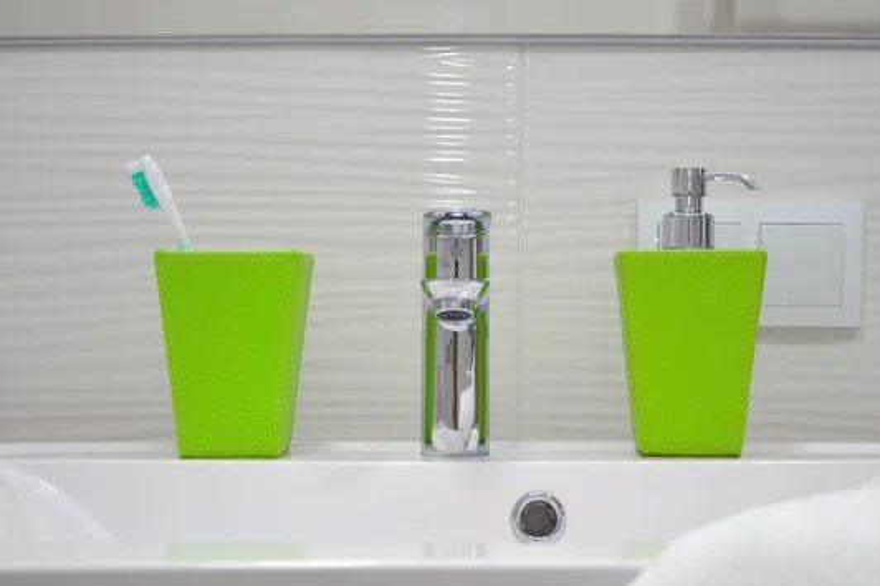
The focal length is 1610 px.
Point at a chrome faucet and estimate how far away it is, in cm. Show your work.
Position in the image: (455, 333)
Edge pixels: (454, 456), (455, 211)
Size in the image = √((455 - 454)² + (456 - 211)²) = 245 px
Physical size ≈ 14.8 cm
Depth = focal length · physical size / size in the image = 1610 · 14.8 / 245 = 97.3 cm
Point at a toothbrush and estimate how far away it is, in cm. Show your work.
Position in the image: (157, 196)
Edge pixels: (136, 161), (191, 250)
Size in the image = √((191 - 136)² + (250 - 161)²) = 105 px
Physical size ≈ 6.4 cm
Depth = focal length · physical size / size in the image = 1610 · 6.4 / 105 = 98.1 cm
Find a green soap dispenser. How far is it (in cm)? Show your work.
Position in the image: (690, 330)
Edge pixels: (687, 456), (693, 168)
Size in the image = √((693 - 687)² + (456 - 168)²) = 288 px
Physical size ≈ 17.7 cm
Depth = focal length · physical size / size in the image = 1610 · 17.7 / 288 = 98.9 cm
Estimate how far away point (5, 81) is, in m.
1.099
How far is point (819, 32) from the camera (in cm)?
109.2
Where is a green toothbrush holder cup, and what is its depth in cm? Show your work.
Position in the image: (234, 348)
Edge pixels: (234, 252), (234, 456)
Size in the image = 456 - 252 = 204 px
Physical size ≈ 12.4 cm
Depth = focal length · physical size / size in the image = 1610 · 12.4 / 204 = 97.9 cm
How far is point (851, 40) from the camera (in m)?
1.097
